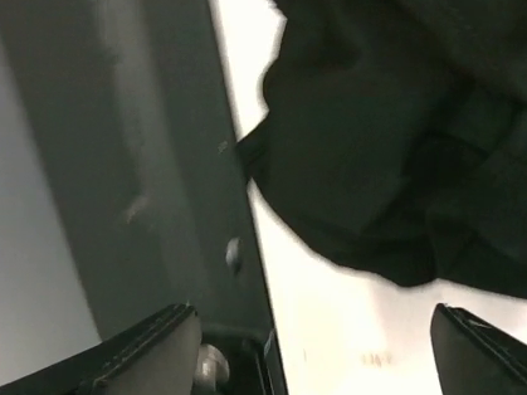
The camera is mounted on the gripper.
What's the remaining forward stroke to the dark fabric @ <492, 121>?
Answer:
2.8 inches.
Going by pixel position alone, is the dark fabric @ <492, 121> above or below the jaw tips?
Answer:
Above.
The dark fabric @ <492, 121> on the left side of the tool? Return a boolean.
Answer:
False
